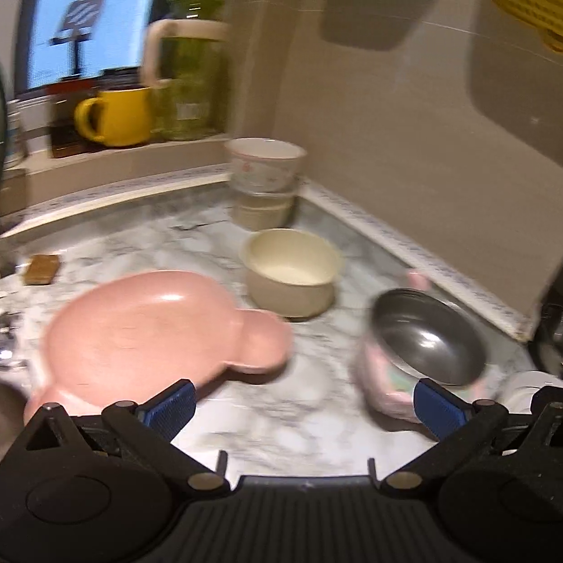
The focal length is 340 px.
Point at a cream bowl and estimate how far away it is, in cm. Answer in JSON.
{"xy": [291, 271], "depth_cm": 44.0}
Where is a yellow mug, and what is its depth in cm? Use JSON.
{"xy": [117, 115], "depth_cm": 35.5}
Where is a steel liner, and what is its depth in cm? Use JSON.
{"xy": [427, 348], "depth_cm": 33.8}
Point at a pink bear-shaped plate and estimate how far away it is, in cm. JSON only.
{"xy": [151, 337], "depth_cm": 31.4}
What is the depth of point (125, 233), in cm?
44.5
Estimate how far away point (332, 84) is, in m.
0.432
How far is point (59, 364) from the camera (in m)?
0.239
